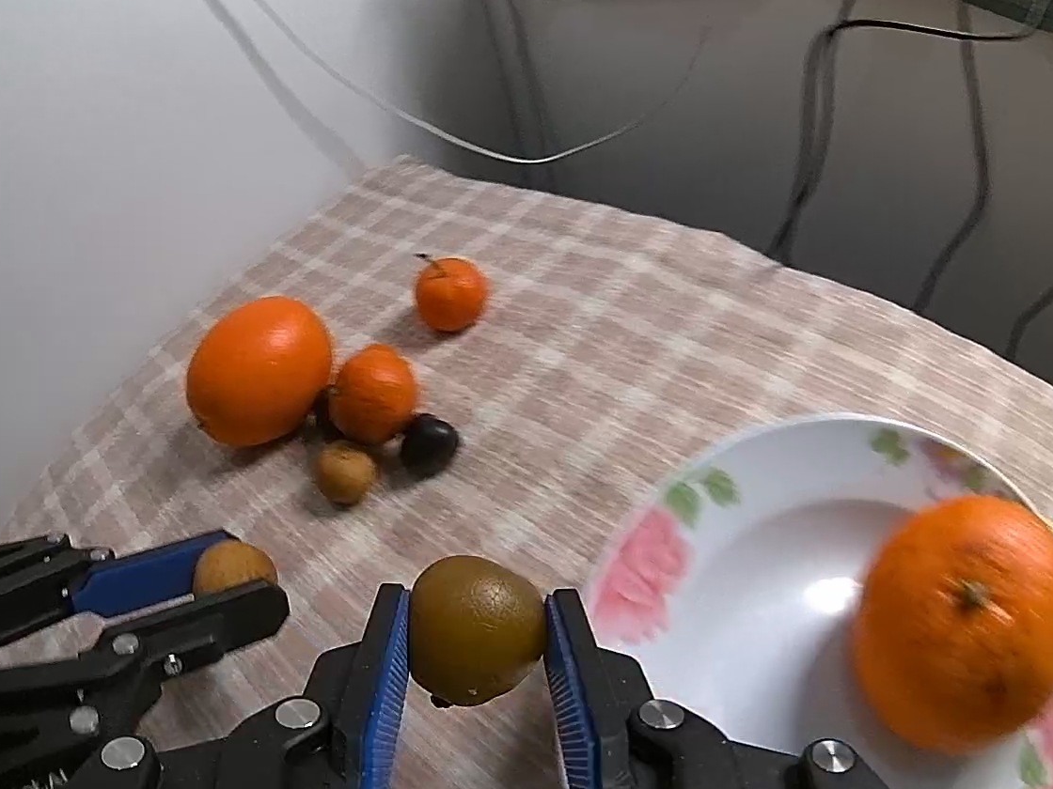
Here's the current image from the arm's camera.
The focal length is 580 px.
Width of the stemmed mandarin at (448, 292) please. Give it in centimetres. About 3.9cm
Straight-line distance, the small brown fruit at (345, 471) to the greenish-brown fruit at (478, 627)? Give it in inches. About 5.7in
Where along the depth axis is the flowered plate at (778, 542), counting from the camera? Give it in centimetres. About 17.3cm
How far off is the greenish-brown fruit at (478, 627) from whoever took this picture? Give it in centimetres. About 11.2cm
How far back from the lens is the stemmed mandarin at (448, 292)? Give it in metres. About 0.288m
